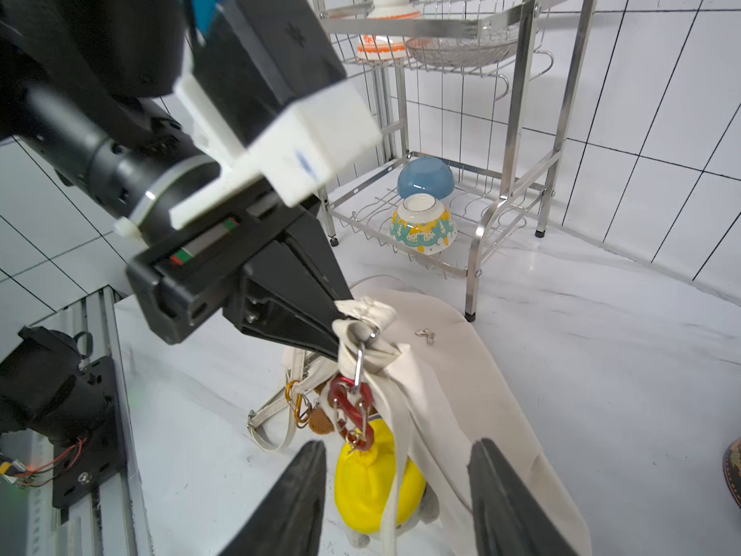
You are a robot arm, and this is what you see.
The hand-frame displacement from the fingertips to the steel dish rack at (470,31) is 5.6 centimeters right, 14.1 centimeters up and 24.2 centimeters forward.
